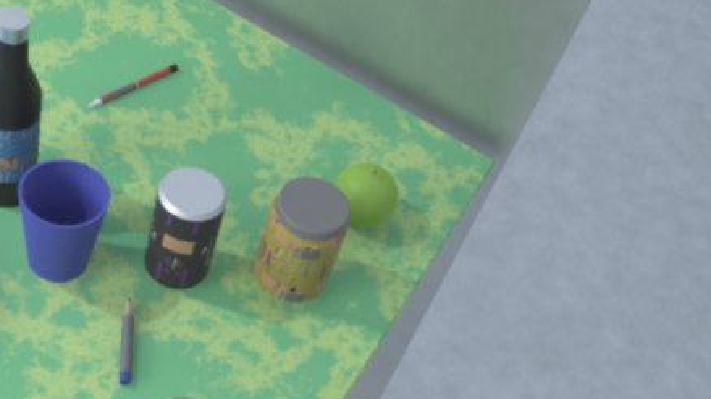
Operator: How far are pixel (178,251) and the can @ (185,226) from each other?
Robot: ~0.039m
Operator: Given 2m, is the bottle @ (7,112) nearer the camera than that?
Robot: Yes
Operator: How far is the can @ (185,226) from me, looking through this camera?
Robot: ~1.124m
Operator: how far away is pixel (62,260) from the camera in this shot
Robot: ~1.140m
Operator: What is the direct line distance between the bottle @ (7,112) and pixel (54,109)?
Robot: ~0.205m
